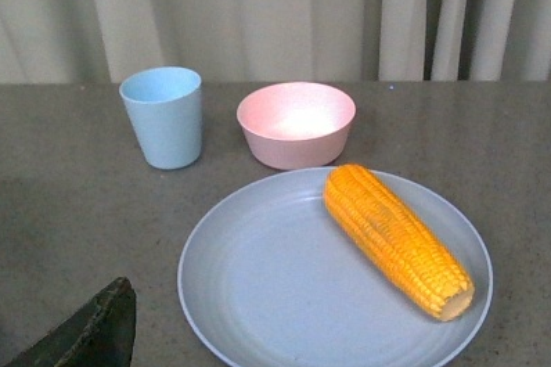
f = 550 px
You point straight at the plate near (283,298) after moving 3.3 cm left and 21.7 cm down.
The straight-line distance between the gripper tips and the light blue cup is 44.0 cm.
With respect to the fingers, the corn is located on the right.
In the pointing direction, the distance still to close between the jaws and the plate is 22.7 cm.
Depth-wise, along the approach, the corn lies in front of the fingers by 25.9 cm.
